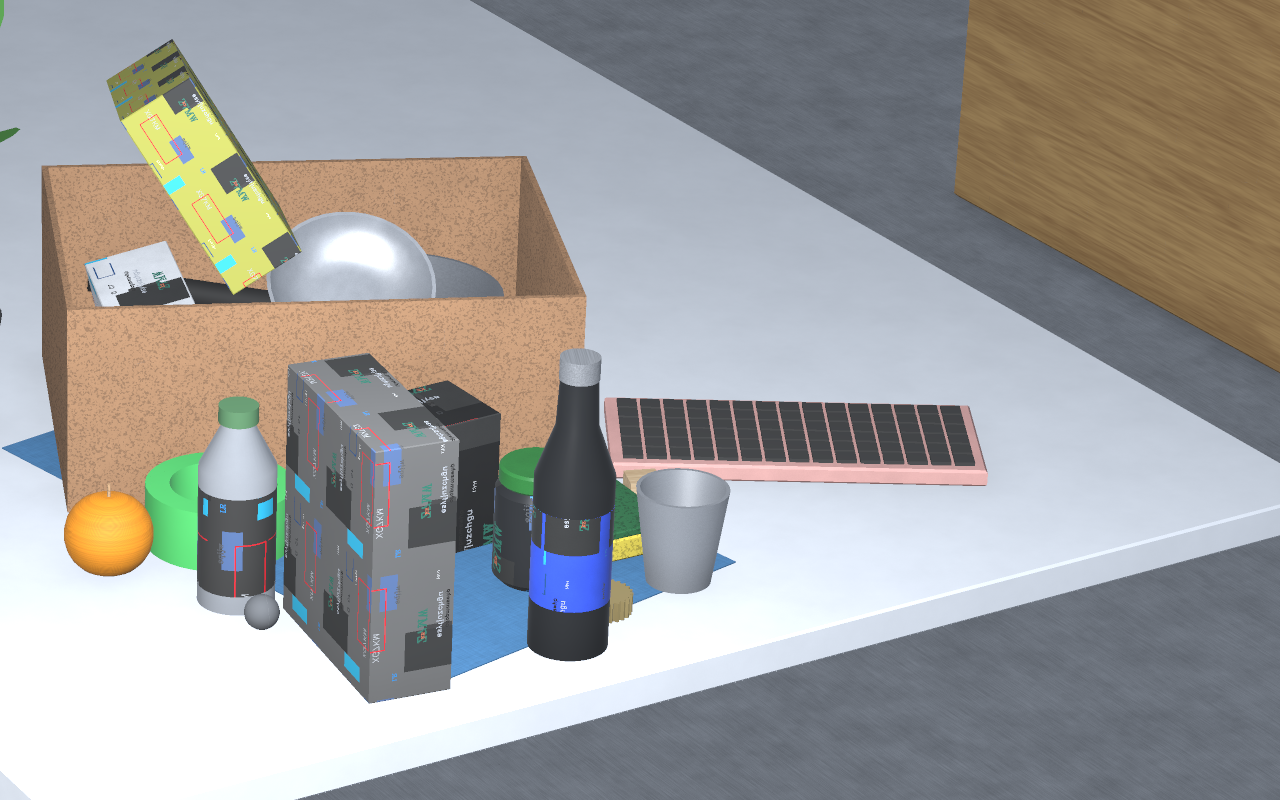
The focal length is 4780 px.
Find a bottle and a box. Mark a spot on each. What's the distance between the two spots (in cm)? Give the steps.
Bottle: pixel (236, 512), depth ≈ 351.3 cm
Box: pixel (202, 167), depth ≈ 368.5 cm
Gap across the image ≈ 26.5 cm
Depth gap = 368.5 - 351.3 = 17.2 cm
Distance = √(gap across the image² + depth gap²) = √(26.5² + 17.2²) = 31.6 cm
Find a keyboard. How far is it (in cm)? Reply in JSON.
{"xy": [797, 440], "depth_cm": 384.5}
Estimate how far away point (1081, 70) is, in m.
5.908
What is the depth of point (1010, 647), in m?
5.008
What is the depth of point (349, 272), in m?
3.819
